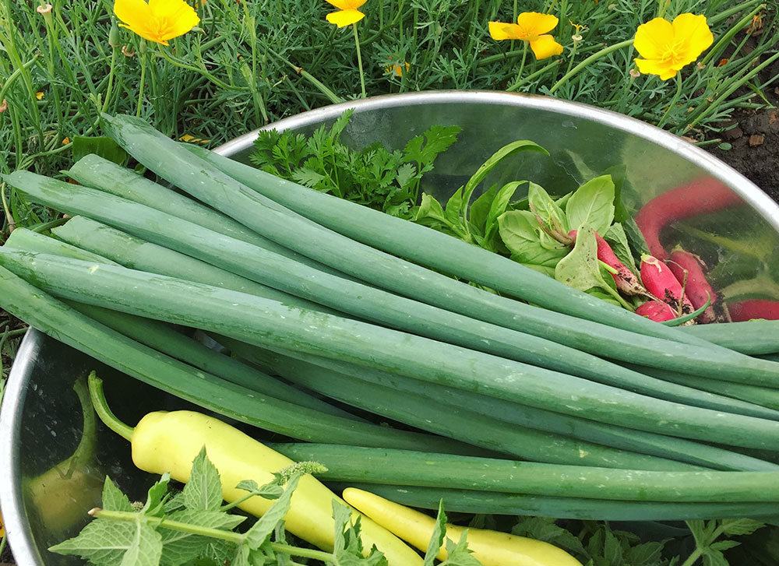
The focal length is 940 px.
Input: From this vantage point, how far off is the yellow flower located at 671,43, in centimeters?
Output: 52.8cm
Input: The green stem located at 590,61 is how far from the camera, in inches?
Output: 22.3in
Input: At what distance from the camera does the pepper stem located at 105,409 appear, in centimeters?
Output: 50.0cm
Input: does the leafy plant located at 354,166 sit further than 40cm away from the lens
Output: Yes
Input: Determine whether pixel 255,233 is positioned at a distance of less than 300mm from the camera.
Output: No
